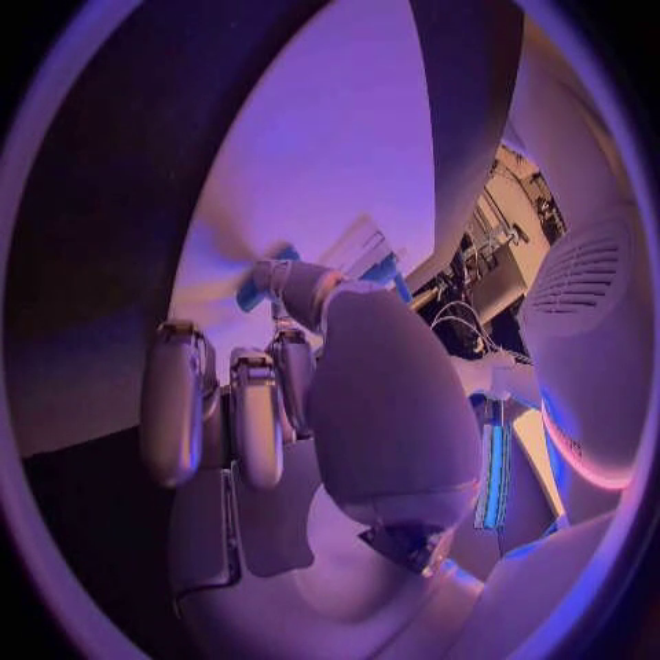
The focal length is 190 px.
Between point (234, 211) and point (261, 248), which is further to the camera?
point (261, 248)

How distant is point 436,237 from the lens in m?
0.262

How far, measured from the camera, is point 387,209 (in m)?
0.138

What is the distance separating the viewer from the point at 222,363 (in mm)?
203

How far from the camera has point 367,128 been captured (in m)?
0.071

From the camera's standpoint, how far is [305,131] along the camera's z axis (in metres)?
0.062

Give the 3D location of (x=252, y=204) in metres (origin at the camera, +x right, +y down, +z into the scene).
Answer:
(-0.036, -0.049, 0.079)

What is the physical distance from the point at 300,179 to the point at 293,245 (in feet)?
0.140

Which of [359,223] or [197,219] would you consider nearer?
[197,219]

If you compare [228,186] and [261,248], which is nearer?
[228,186]

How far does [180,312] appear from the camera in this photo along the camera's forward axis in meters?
0.102

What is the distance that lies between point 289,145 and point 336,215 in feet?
0.191

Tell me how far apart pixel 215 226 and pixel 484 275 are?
5.753 feet

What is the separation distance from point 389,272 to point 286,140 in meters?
0.136

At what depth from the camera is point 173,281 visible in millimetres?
85

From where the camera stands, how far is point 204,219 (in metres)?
0.069

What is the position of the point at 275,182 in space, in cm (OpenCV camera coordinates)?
(-2.4, -5.6, 7.6)

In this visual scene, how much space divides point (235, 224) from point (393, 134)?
96 millimetres

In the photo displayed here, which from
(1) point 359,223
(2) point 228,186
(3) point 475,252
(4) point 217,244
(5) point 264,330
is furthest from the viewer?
(3) point 475,252

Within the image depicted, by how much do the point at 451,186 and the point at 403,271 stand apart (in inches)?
6.50

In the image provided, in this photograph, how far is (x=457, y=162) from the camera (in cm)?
12.0

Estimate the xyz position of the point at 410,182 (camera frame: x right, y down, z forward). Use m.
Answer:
(0.067, -0.093, 0.120)

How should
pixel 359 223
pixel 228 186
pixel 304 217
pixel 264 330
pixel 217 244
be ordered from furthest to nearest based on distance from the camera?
1. pixel 264 330
2. pixel 359 223
3. pixel 304 217
4. pixel 217 244
5. pixel 228 186
